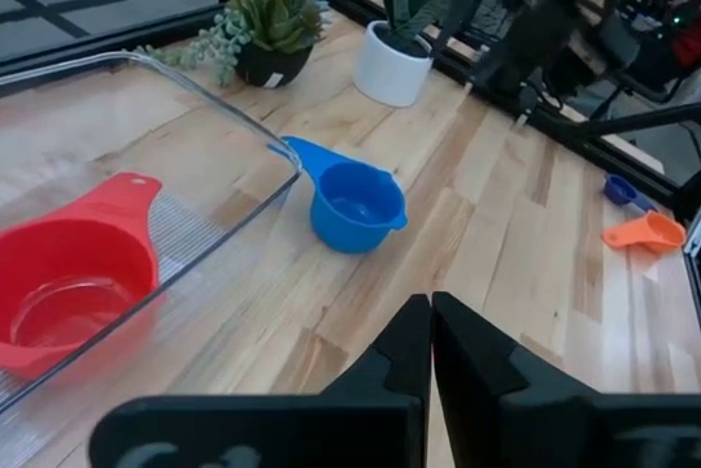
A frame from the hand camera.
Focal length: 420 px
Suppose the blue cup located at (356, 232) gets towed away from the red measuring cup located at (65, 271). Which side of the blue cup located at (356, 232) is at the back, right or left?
Left
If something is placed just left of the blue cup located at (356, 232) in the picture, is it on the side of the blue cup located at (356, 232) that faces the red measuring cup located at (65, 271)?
Yes
